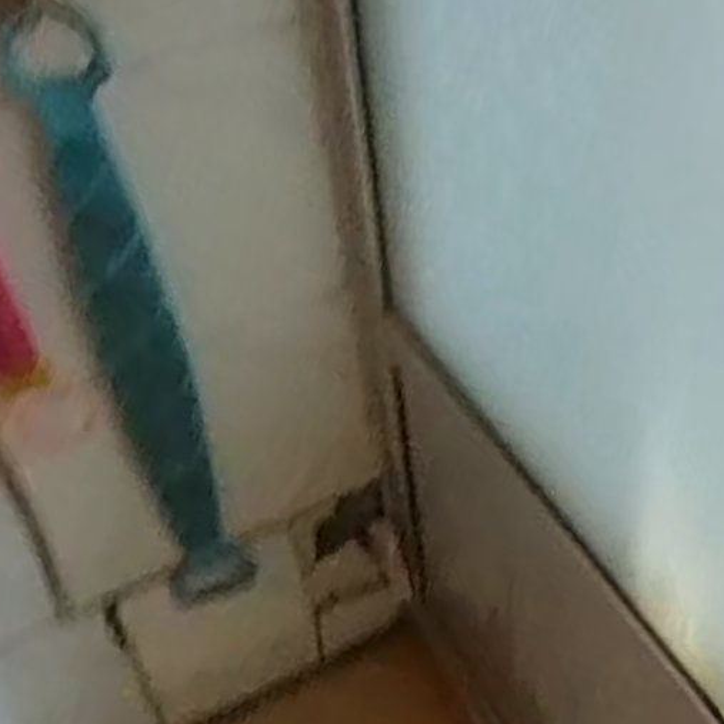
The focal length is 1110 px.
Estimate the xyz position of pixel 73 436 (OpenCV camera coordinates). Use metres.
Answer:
(-0.288, 0.076, 1.133)

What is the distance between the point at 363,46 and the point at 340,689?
876 millimetres

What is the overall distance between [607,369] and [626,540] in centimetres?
13.8

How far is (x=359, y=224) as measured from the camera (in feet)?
3.690

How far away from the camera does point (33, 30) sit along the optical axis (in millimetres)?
918

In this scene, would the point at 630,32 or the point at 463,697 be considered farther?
the point at 463,697

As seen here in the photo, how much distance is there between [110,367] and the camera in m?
1.112

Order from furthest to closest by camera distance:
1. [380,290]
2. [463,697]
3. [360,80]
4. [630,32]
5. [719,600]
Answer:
1. [463,697]
2. [380,290]
3. [360,80]
4. [719,600]
5. [630,32]

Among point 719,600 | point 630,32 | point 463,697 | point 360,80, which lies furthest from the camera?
point 463,697

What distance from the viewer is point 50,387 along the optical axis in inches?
42.86

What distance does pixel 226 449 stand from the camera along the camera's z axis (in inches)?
53.13

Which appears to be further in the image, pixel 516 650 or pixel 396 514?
pixel 396 514

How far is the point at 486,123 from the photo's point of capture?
0.773 m

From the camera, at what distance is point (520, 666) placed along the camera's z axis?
4.065ft

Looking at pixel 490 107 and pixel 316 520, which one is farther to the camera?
pixel 316 520

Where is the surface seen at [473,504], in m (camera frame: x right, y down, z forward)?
(0.126, 0.162, 1.240)

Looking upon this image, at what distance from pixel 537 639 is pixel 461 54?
67.8 centimetres

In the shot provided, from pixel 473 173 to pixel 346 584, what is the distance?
79.7 centimetres

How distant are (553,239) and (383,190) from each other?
363 millimetres

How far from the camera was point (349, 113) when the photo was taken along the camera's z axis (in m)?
1.053

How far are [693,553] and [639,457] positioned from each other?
78mm

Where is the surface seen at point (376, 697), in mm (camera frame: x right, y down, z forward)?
(19, 452, 1467)

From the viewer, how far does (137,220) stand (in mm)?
1063
